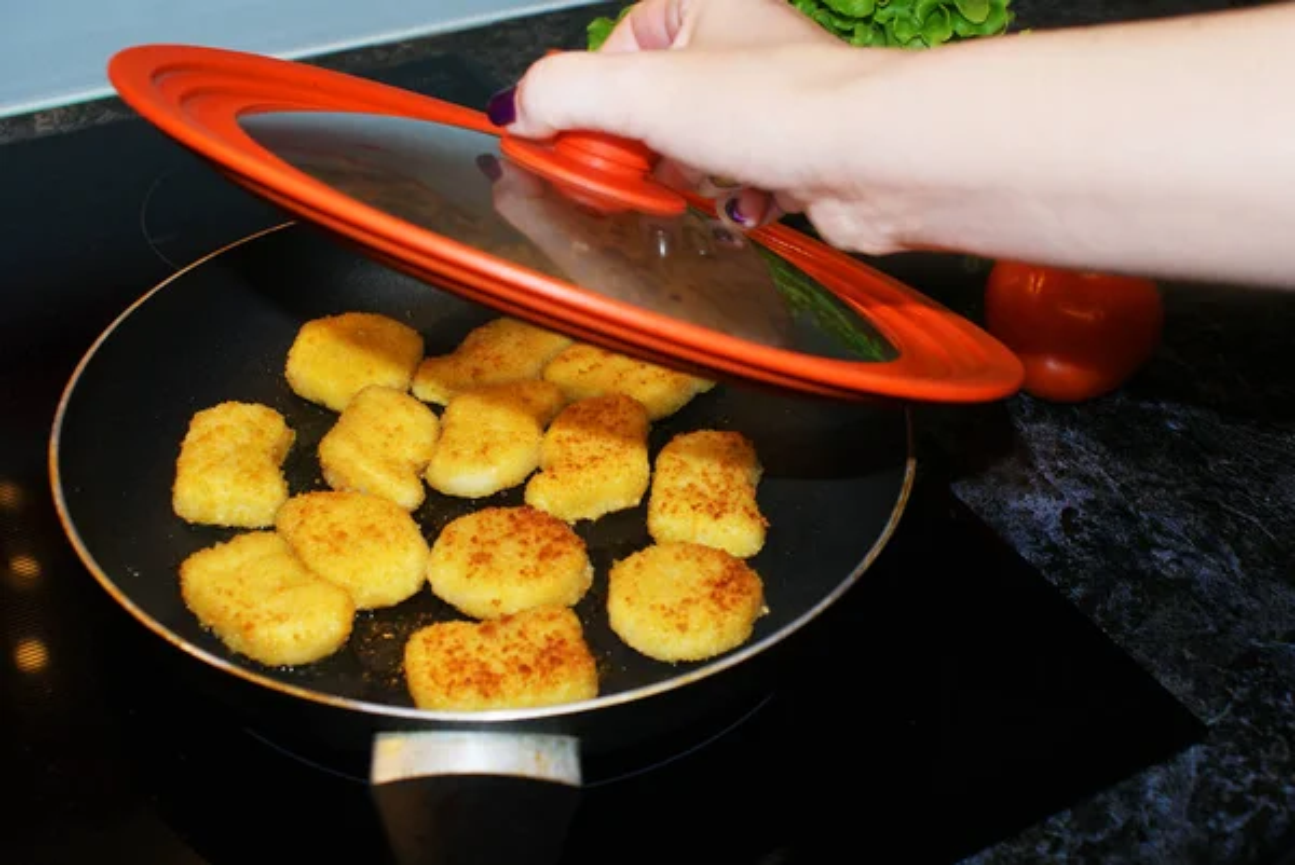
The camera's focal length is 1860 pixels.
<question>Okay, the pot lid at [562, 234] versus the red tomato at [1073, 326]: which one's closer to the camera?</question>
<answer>pot lid</answer>
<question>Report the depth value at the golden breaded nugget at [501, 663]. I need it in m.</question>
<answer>0.590</answer>
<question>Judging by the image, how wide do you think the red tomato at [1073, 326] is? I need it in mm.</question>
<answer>70</answer>
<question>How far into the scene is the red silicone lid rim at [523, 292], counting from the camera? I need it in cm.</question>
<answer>48.8</answer>
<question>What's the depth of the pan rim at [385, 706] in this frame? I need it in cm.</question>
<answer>52.5</answer>
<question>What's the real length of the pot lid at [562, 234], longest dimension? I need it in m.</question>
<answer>0.286</answer>
